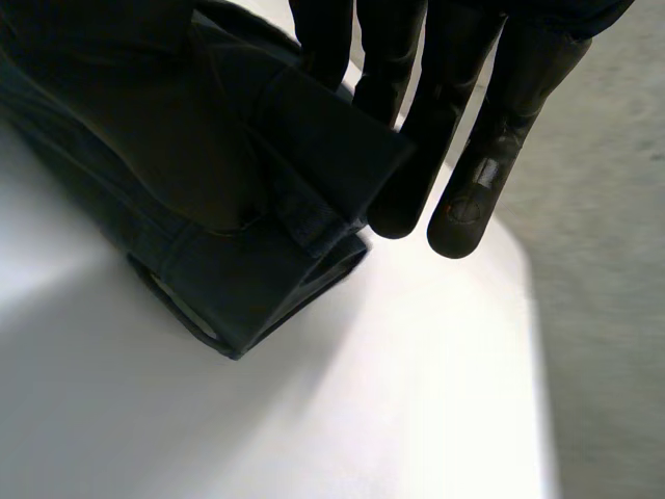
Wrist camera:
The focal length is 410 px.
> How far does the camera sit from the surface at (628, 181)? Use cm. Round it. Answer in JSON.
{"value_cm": 56}
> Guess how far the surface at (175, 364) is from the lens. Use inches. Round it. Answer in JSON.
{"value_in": 6}
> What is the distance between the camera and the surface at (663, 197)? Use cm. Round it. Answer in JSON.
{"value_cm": 56}
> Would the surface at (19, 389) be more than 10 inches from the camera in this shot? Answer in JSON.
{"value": false}
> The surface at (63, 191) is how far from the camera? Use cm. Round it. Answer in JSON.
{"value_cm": 17}
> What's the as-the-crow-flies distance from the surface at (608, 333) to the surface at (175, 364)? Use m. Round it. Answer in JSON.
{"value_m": 0.71}
